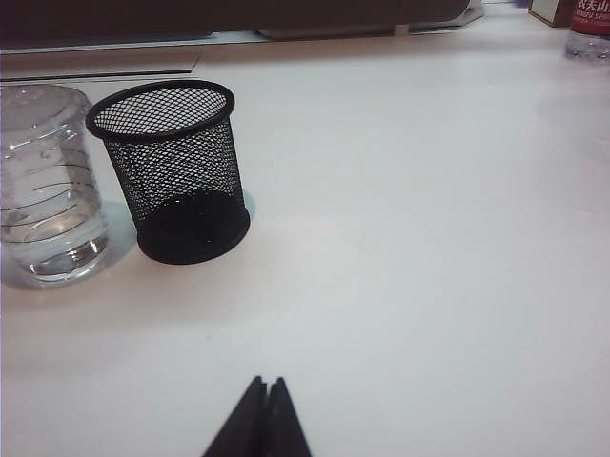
Assess if the spot at (455, 347) is at a larger distance from the camera than the bottle located at (590, 29). -> nope
How much is the distance from the bottle located at (590, 29) to the spot at (455, 347)? No need to be exact. Use a full sentence. -> From the bottle located at (590, 29) to the spot at (455, 347) it is 559 millimetres.
how far apart the spot at (525, 39) and the spot at (55, 76)
No need to be exact. Use a full sentence. -> As the crow flies, the spot at (525, 39) to the spot at (55, 76) is 707 millimetres.
Taking the spot at (285, 440) as the closer one, how much farther is the spot at (306, 364)? No need to be exact. Use a full sentence. -> Relative to the camera, the spot at (306, 364) is deeper than the spot at (285, 440) by 155 millimetres.
